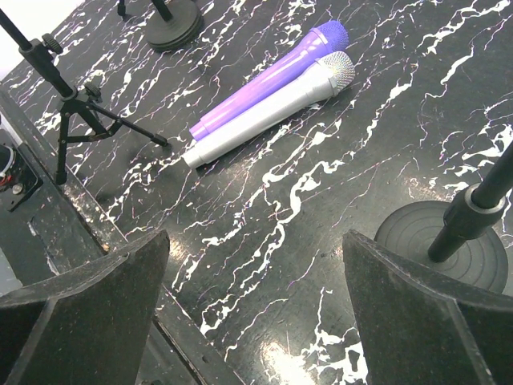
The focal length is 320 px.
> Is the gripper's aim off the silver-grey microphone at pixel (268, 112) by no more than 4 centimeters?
no
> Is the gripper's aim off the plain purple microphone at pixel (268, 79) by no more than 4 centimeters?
no
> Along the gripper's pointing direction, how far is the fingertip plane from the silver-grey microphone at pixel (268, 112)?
That'd be 24.4 centimeters.
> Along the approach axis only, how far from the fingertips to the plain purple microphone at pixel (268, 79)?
29.1 centimeters or so.
